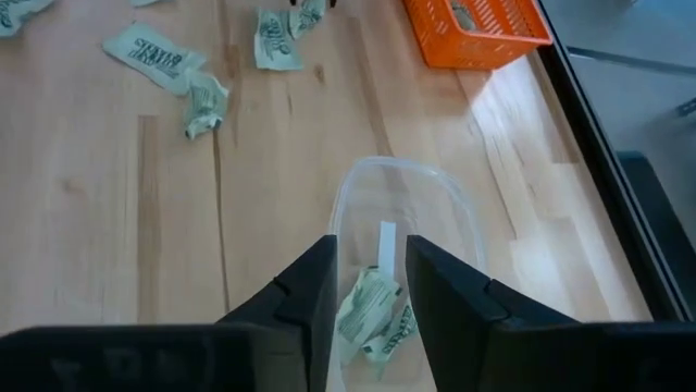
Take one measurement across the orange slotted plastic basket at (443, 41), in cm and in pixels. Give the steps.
Actual size ≈ 12.1 cm
Edges: (415, 34), (549, 34)
Size in pixels = 549 − 415 = 134 px
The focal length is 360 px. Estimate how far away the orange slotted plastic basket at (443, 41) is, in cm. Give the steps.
Depth = focal length × actual size ÷ size in pixels = 360 × 12.1 ÷ 134 = 32.5 cm
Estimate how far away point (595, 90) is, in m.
2.013
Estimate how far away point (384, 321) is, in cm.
22.0
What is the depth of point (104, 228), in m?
0.192
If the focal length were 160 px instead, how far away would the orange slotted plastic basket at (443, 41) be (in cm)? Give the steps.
Depth = focal length × actual size ÷ size in pixels = 160 × 12.1 ÷ 134 = 14.4 cm
